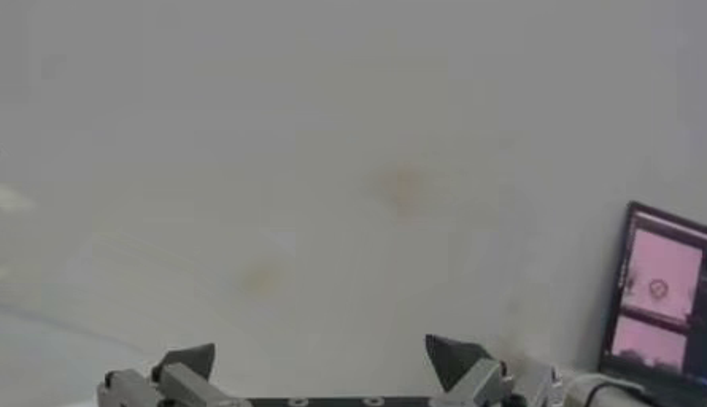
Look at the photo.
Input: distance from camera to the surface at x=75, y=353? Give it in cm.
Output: 59.6cm
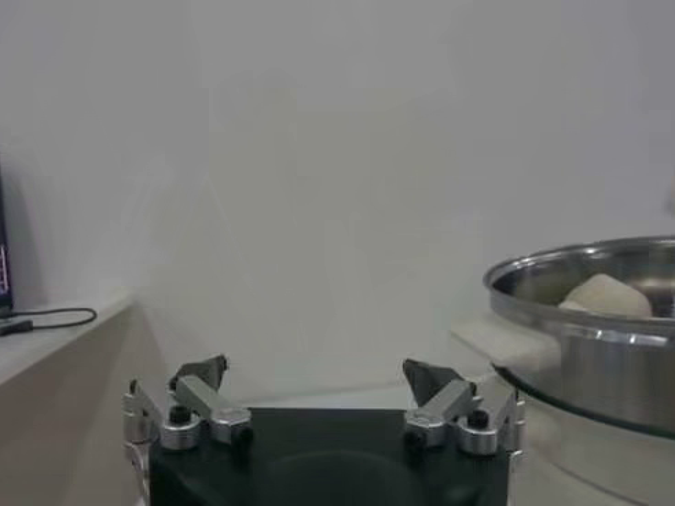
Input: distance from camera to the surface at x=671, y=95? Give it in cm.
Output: 69.3cm
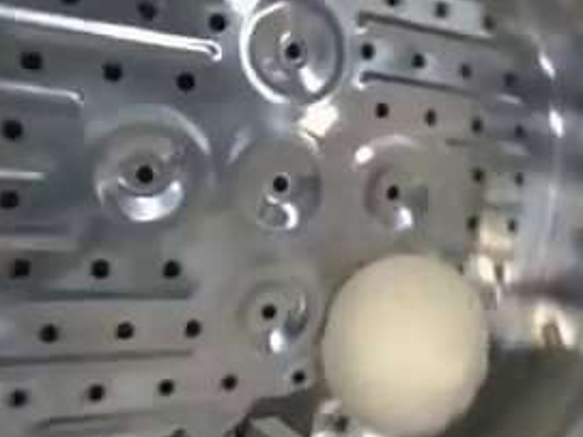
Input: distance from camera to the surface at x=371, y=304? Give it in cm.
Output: 28.5cm
